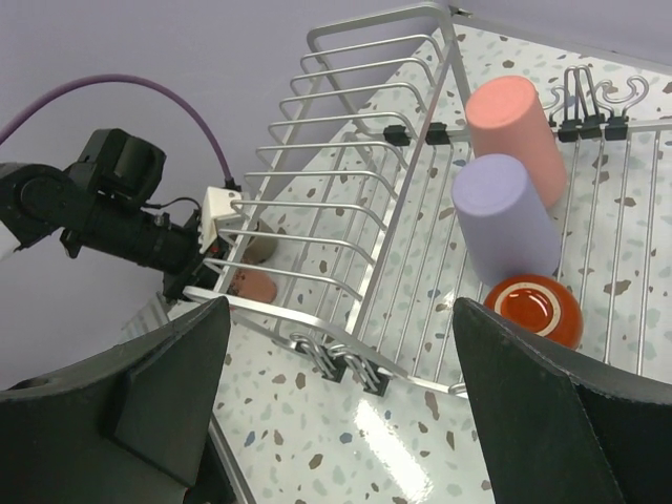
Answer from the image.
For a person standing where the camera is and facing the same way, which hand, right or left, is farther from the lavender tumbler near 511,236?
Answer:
left
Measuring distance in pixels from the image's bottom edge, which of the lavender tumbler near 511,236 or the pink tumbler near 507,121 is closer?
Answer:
the lavender tumbler
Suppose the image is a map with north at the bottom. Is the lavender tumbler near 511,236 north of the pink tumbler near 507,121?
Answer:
yes
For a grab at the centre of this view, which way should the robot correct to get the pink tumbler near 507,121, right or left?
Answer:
right
